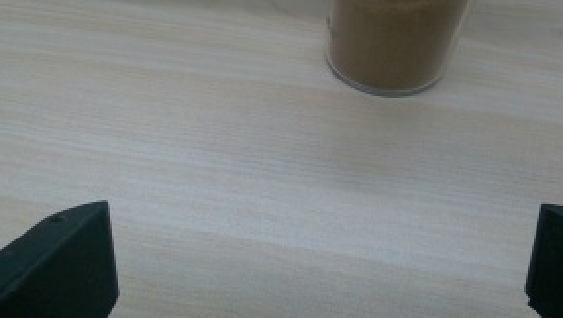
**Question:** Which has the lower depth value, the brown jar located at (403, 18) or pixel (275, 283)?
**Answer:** pixel (275, 283)

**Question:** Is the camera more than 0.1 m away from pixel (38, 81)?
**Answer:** yes

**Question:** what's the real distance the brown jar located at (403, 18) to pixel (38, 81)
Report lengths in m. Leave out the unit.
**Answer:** 0.168

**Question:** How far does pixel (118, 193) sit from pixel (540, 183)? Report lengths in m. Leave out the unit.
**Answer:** 0.166

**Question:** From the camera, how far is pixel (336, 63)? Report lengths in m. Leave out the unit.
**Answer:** 0.202

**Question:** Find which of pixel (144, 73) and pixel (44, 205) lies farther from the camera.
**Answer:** pixel (144, 73)

